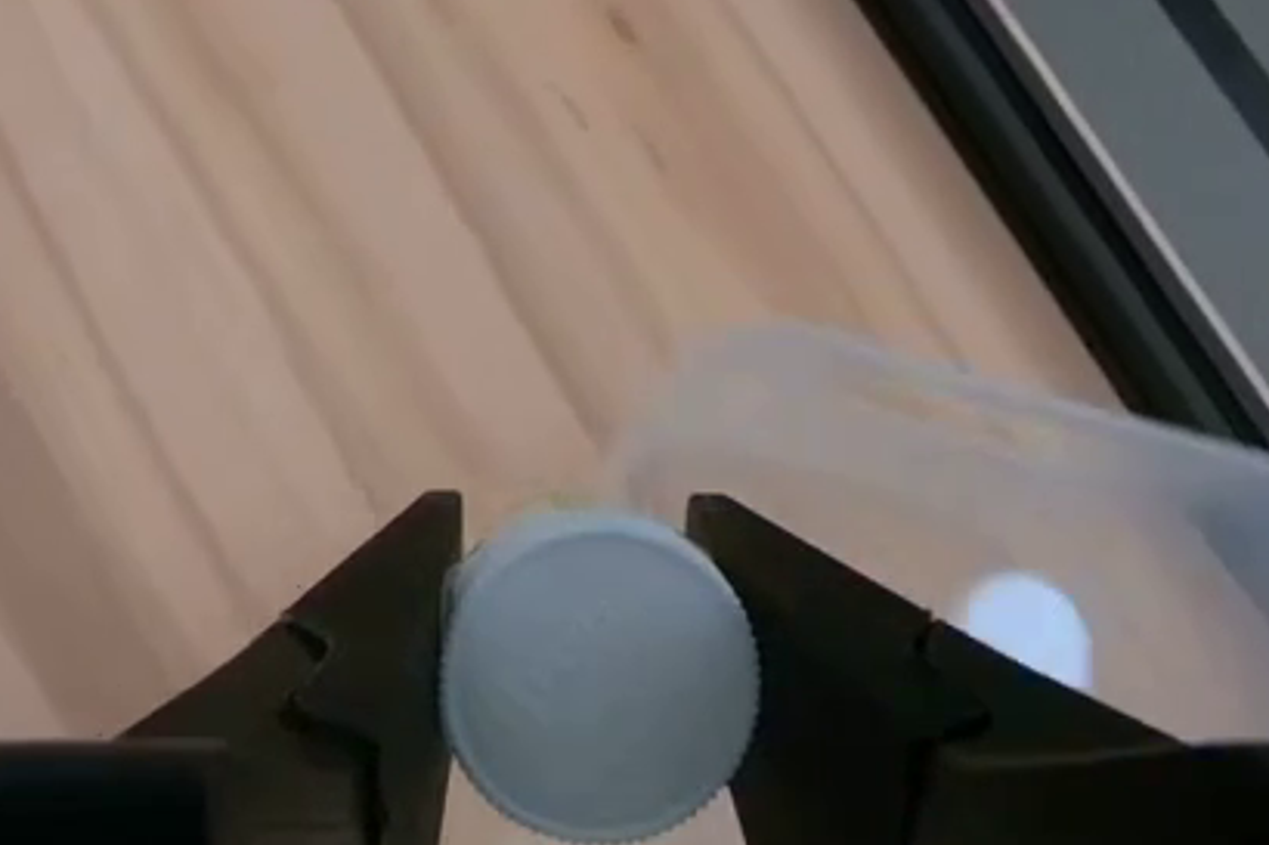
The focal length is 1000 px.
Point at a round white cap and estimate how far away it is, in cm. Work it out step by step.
Pixel: (598, 673)
Edges: (600, 509), (600, 843)
Size in the image = 843 − 509 = 334 px
Actual size ≈ 2.8 cm
Depth = focal length × actual size ÷ size in the image = 1000 × 2.8 ÷ 334 = 8.4 cm
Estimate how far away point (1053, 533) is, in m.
0.262
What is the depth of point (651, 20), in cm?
28.0
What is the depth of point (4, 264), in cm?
24.8
